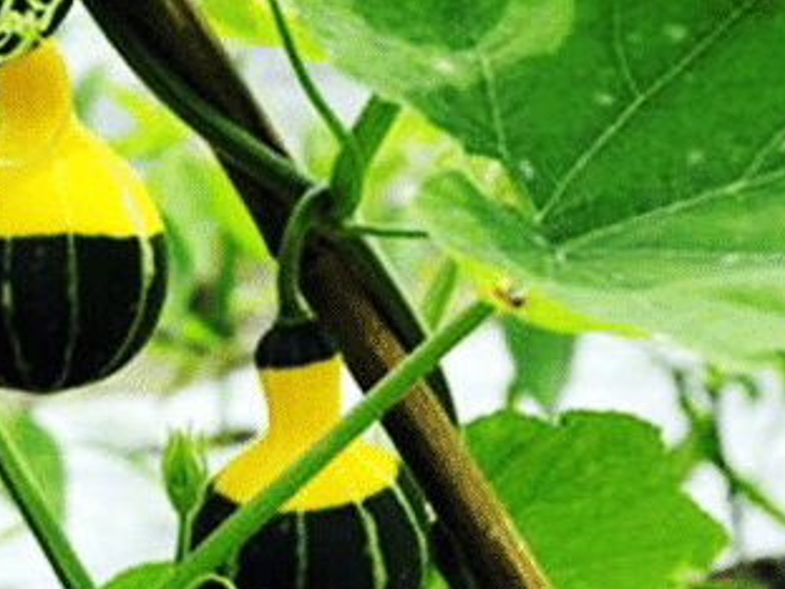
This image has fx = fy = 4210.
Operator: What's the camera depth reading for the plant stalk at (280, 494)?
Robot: Approximately 1.28 metres.
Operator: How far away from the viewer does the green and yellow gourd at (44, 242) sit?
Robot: Approximately 1.31 metres.
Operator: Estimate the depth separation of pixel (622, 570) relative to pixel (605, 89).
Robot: Approximately 0.29 metres.
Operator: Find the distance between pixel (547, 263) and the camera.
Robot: Approximately 1.19 metres.
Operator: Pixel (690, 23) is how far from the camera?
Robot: Approximately 1.24 metres.
